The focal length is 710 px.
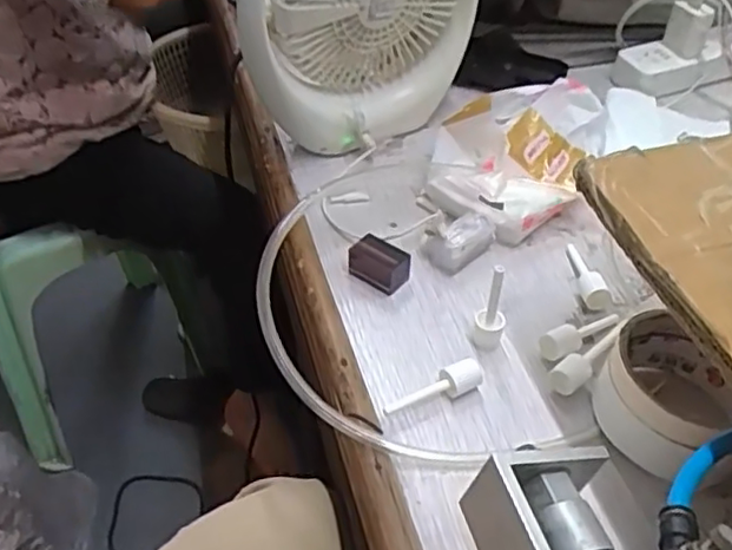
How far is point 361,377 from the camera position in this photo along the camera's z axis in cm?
42.8

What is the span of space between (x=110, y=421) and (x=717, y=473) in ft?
4.083

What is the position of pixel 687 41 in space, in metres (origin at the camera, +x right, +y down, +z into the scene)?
(0.307, -0.222, 0.669)

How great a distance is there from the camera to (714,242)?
33.2 cm

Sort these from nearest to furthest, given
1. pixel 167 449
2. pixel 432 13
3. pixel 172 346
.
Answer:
pixel 432 13 → pixel 167 449 → pixel 172 346

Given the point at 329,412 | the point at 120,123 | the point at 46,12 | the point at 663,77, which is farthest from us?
the point at 120,123

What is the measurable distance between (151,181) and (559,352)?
66.3 centimetres

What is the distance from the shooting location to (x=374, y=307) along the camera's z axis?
489 millimetres

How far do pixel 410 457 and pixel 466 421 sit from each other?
4.6 centimetres

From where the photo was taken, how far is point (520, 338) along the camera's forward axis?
47.0cm

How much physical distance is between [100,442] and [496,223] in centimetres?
113.3

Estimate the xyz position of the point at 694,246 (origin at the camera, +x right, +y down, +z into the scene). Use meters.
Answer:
(0.154, -0.014, 0.331)

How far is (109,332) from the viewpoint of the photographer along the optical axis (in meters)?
1.394

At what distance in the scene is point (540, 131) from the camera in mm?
552

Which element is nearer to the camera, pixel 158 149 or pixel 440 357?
pixel 440 357

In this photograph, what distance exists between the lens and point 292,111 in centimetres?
57.9

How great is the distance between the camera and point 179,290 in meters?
1.135

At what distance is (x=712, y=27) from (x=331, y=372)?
504mm

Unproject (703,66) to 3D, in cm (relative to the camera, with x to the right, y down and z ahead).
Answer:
(32.1, -19.8, 66.8)

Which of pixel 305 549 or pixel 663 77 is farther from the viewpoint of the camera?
pixel 663 77

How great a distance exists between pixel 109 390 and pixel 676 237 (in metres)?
1.277

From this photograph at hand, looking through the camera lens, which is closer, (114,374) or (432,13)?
(432,13)

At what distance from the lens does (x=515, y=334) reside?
0.472 metres
